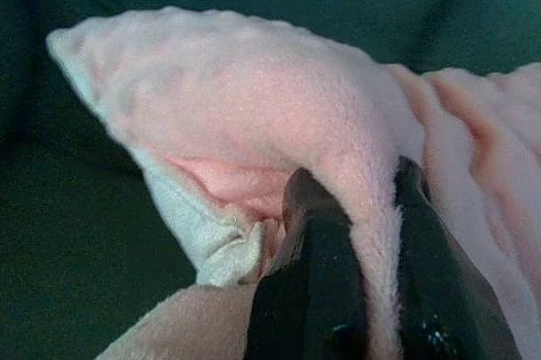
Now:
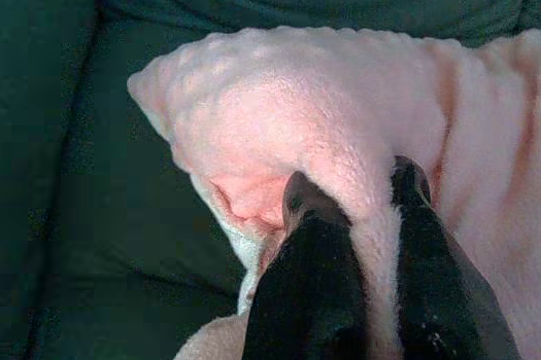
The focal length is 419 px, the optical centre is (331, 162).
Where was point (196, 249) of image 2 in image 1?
[14, 343]
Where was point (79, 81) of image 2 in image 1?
out of view
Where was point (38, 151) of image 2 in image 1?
out of view
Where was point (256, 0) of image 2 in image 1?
hidden
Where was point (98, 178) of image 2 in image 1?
out of view
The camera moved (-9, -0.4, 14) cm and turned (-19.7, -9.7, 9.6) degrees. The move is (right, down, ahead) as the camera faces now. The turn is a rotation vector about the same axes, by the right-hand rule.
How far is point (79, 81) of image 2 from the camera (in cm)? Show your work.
In image 1: out of view, so can't triangulate
Estimated depth ≈ 32.2 cm
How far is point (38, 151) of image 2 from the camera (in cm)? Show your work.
In image 1: out of view, so can't triangulate
Estimated depth ≈ 25.5 cm
